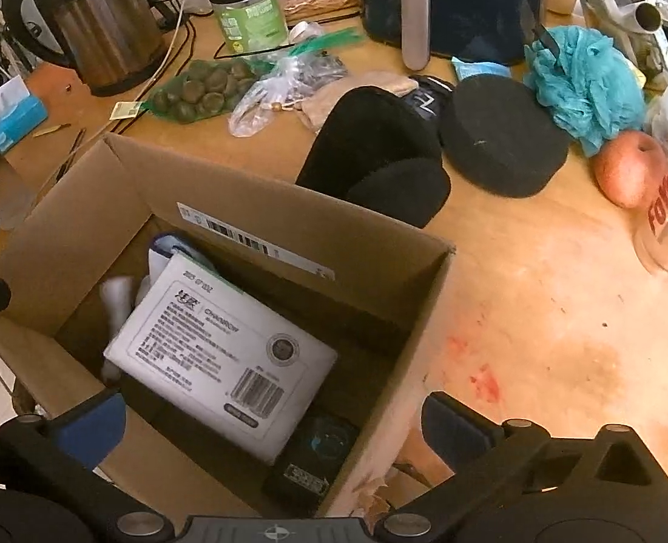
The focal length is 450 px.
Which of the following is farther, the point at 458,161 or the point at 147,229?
the point at 458,161

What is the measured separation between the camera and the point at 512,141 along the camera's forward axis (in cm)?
38.5

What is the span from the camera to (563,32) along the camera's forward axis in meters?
0.359

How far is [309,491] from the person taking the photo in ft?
0.897

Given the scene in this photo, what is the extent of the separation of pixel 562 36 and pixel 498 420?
0.352 meters

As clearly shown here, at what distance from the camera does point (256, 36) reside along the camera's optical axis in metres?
0.578

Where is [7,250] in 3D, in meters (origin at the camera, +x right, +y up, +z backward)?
(-0.215, 0.016, -0.246)

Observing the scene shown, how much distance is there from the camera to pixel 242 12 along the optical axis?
1.785 feet

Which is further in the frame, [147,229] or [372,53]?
[372,53]

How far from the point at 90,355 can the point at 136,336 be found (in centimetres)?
7.6

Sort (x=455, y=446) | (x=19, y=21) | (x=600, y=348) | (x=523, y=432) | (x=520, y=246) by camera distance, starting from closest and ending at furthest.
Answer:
1. (x=523, y=432)
2. (x=455, y=446)
3. (x=600, y=348)
4. (x=520, y=246)
5. (x=19, y=21)

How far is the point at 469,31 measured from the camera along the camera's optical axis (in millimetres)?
497

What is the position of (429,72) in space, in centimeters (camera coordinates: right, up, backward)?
(12.9, 25.6, -54.2)

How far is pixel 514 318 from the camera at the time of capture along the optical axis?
35.9cm

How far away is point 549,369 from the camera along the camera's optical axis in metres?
0.332

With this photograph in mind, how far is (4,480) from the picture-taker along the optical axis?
2.47 inches

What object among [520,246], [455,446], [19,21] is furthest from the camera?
[19,21]

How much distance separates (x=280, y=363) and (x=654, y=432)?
0.309 metres

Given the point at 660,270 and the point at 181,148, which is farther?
the point at 181,148

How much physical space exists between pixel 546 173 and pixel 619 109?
104 millimetres

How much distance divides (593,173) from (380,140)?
0.836 feet

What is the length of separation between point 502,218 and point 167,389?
0.327 m

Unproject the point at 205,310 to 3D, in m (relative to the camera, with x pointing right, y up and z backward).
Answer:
(-0.084, -0.025, -0.288)
